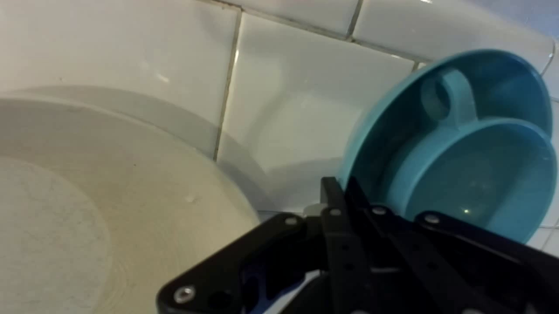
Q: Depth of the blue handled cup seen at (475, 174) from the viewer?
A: Around 19 cm.
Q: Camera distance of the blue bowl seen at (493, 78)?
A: Looks like 17 cm.
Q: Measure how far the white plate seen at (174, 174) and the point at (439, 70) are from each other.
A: That's roughly 14 cm.
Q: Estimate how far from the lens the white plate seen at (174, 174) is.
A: Looks like 16 cm.
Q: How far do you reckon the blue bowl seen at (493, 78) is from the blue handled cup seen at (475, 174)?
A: The distance is about 6 cm.
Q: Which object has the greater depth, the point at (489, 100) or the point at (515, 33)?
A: That's the point at (515, 33).
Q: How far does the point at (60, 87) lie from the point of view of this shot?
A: I'd say 15 cm.
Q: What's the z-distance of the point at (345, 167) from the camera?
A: 16 cm or so.
